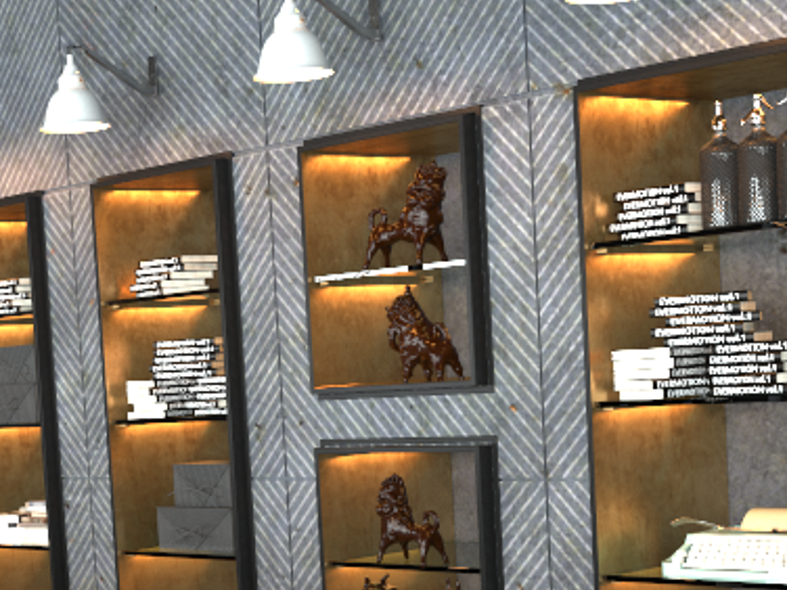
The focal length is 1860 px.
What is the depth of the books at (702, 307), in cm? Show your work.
Endpoints: (652, 303), (755, 305)
True size ≈ 28.5 cm
Size in pixels = sqrt((755 - 652)^2 + (305 - 303)^2) = 103 px
Distance from the camera = focal length * true size / size in pixels = 1860 * 28.5 / 103 = 514.7 cm
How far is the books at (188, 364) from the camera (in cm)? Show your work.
Endpoints: (150, 366), (225, 367)
True size ≈ 27.6 cm
Size in pixels = sqrt((225 - 150)^2 + (367 - 366)^2) = 75 px
Distance from the camera = focal length * true size / size in pixels = 1860 * 27.6 / 75 = 684.5 cm
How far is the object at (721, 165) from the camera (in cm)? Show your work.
Endpoints: (718, 100), (721, 228)
True size ≈ 34.2 cm
Size in pixels = sqrt((721 - 718)^2 + (228 - 100)^2) = 128 px
Distance from the camera = focal length * true size / size in pixels = 1860 * 34.2 / 128 = 497.0 cm
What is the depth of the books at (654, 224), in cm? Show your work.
Endpoints: (606, 228), (701, 221)
True size ≈ 26.8 cm
Size in pixels = sqrt((701 - 606)^2 + (228 - 221)^2) = 95 px
Distance from the camera = focal length * true size / size in pixels = 1860 * 26.8 / 95 = 524.7 cm
